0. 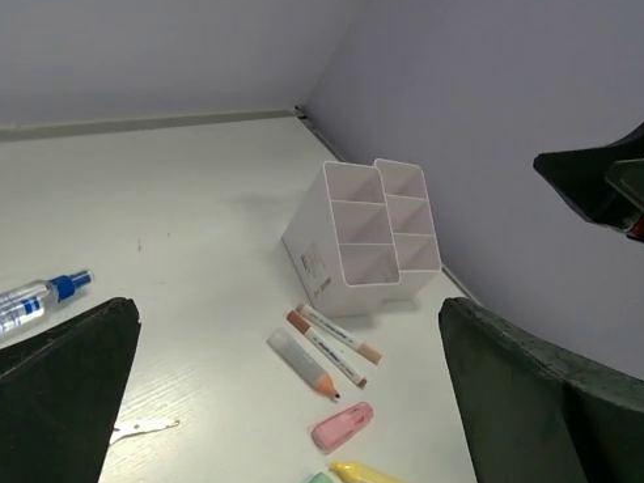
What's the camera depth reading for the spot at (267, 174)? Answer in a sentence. That's 0.801 m.
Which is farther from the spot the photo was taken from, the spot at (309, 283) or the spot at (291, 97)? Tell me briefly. Looks like the spot at (291, 97).
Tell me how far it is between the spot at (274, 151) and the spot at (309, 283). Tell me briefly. Just about 0.292 m.
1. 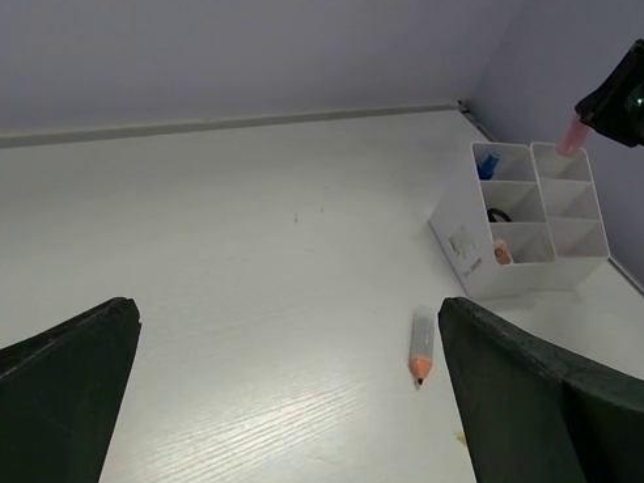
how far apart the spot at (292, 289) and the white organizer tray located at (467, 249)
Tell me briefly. 0.232 m or so.
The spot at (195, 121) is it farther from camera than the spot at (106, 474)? yes
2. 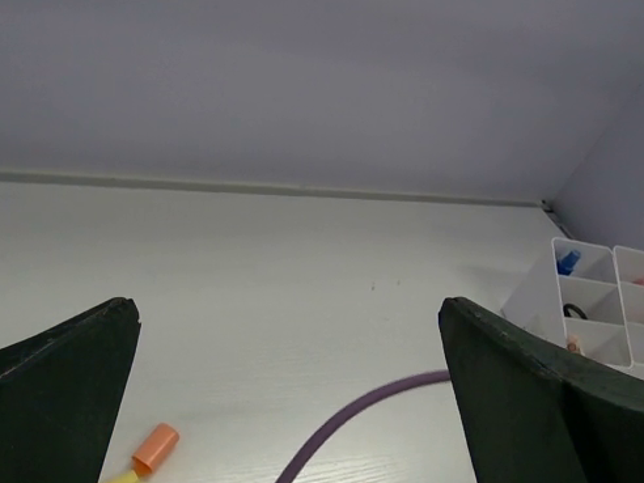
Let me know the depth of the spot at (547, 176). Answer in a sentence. The spot at (547, 176) sits about 1.005 m away.
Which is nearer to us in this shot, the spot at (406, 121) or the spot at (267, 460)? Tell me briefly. Looks like the spot at (267, 460).
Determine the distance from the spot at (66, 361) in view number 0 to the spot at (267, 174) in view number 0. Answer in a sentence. My estimate is 0.708 m.
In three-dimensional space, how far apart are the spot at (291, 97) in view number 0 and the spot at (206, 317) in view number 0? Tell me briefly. Straight line: 0.568 m.
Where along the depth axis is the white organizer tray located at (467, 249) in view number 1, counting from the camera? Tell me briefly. Around 0.648 m.
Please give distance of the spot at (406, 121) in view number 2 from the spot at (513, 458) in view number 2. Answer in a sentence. I'd say 0.750 m.
